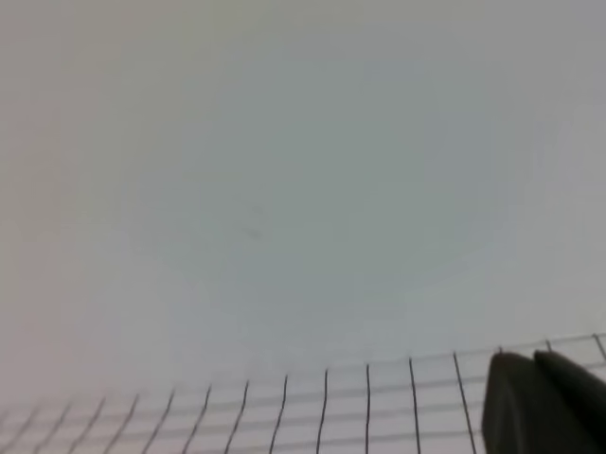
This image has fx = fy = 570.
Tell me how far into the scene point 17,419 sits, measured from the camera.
70.4 cm
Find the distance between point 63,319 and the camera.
67.6 cm
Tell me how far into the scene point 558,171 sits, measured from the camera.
52.6 cm
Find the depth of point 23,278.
65.6 cm
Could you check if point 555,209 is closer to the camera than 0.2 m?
nope
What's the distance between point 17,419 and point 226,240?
35.6 cm
